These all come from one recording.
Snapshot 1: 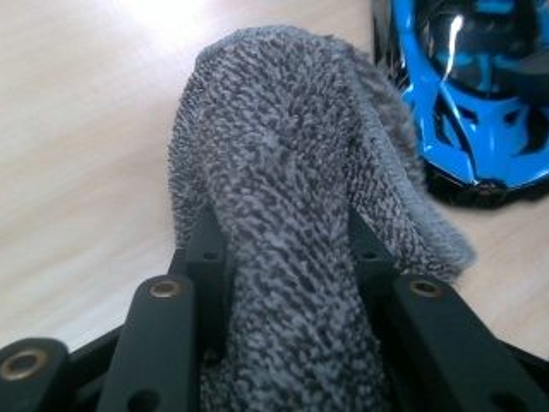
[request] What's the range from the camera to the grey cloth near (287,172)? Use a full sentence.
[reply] The z-distance from the camera to the grey cloth near (287,172) is 77 millimeters.
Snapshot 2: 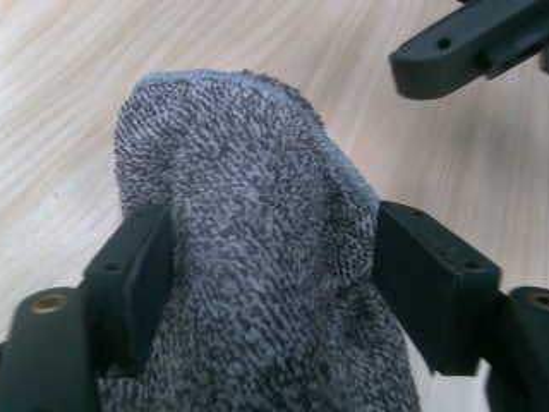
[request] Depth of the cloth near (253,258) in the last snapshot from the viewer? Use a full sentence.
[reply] As far as I can tell, the cloth near (253,258) in the last snapshot is 74 millimeters from the camera.
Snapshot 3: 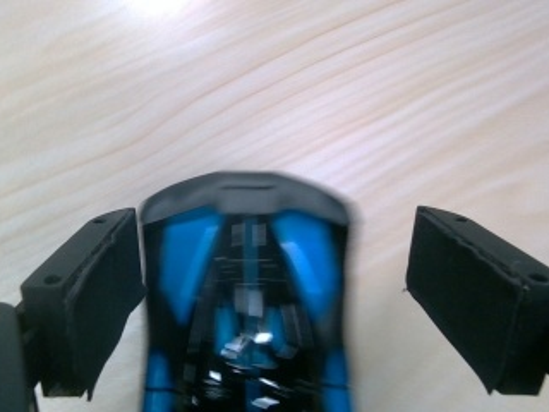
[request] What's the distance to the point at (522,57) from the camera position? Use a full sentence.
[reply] The point at (522,57) is at a depth of 205 millimeters.
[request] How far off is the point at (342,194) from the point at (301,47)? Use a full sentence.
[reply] The point at (301,47) and the point at (342,194) are 79 millimeters apart.
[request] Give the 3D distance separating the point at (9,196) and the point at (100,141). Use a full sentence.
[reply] A string stretched from the point at (9,196) to the point at (100,141) would measure 41 millimeters.
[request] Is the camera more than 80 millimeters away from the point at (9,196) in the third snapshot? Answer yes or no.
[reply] Yes
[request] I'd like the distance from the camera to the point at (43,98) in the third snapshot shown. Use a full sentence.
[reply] The point at (43,98) in the third snapshot shown sits 153 millimeters from the camera.
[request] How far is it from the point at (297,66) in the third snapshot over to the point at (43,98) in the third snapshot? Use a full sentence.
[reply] The distance of the point at (297,66) in the third snapshot from the point at (43,98) in the third snapshot is about 116 millimeters.
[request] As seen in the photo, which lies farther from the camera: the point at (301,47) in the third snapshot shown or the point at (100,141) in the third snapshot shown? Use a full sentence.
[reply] In terms of distance to the camera, between the point at (301,47) in the third snapshot shown and the point at (100,141) in the third snapshot shown the larger belongs to the point at (301,47) in the third snapshot shown.
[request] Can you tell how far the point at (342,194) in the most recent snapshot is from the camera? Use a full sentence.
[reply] The z-distance from the camera to the point at (342,194) in the most recent snapshot is 161 millimeters.
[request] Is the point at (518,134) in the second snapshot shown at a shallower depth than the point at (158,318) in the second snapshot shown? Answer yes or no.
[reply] No
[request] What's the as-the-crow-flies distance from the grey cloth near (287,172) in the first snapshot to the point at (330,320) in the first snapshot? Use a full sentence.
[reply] The real-world distance between the grey cloth near (287,172) in the first snapshot and the point at (330,320) in the first snapshot is approximately 30 millimeters.
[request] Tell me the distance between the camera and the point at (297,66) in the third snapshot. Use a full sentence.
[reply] As far as I can tell, the point at (297,66) in the third snapshot is 180 millimeters from the camera.
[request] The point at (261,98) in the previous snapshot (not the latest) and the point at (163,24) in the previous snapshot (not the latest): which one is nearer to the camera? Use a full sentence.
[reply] Comparing the point at (261,98) in the previous snapshot (not the latest) and the point at (163,24) in the previous snapshot (not the latest), the smaller distance from the camera belongs to the point at (261,98) in the previous snapshot (not the latest).
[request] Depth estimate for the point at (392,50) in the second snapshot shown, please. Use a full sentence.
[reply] The point at (392,50) in the second snapshot shown sits 247 millimeters from the camera.
